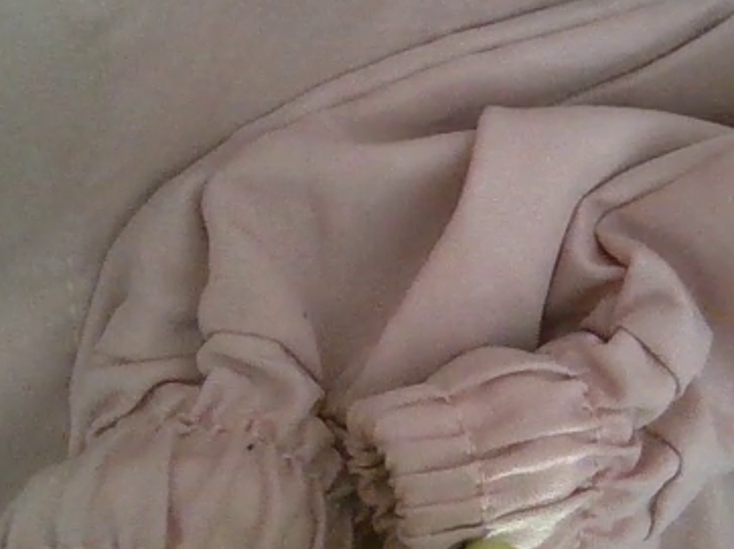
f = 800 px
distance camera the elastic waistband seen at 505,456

Around 92 mm

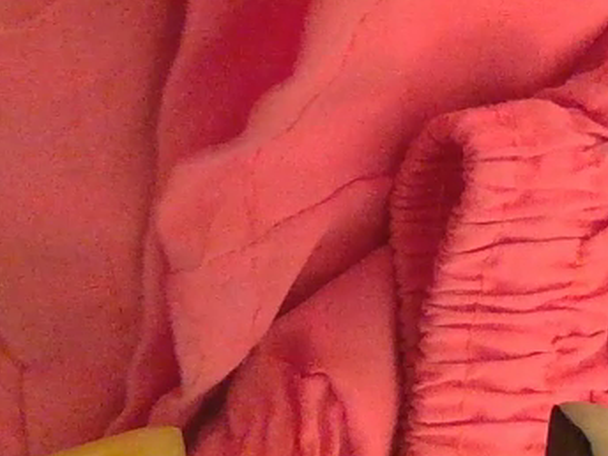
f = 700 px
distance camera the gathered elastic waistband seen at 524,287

Around 121 mm

